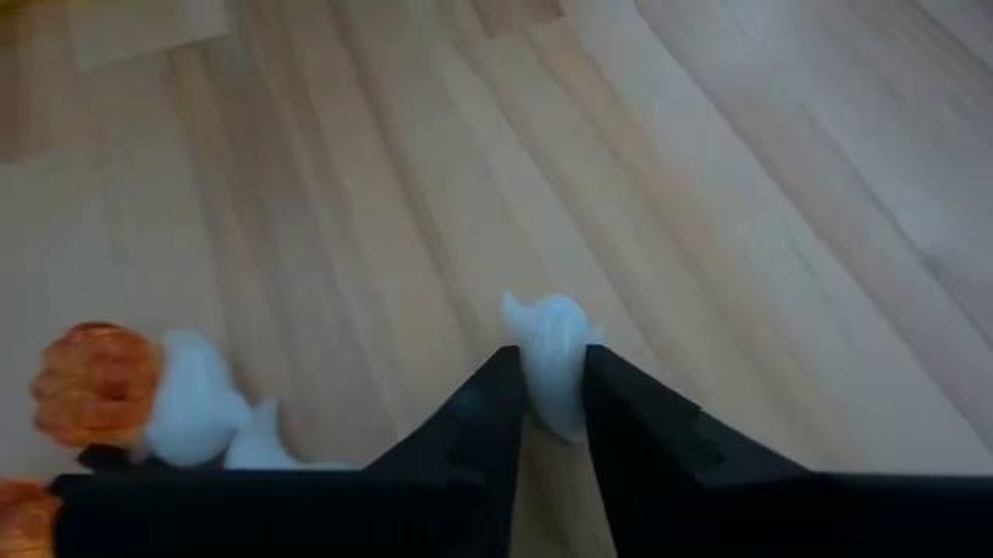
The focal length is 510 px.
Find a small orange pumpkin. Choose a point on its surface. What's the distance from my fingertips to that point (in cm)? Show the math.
Where the fingertips would meet: pixel (548, 367), depth ≈ 10.9 cm
Small orange pumpkin: pixel (95, 386), depth ≈ 9.5 cm
Forward = object depth - fingertip depth = 9.5 - 10.9 = -1.4 cm
Right of the fingertips ≈ -8.8 cm
Down from the fingertips ≈ 0.2 cm
Straight-line distance = √(forward² + right² + down²) = √((-1.4)² + (-8.8)² + 0.2²) = 8.9 cm
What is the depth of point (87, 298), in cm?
11.5
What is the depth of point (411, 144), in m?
0.137
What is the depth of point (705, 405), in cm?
11.3
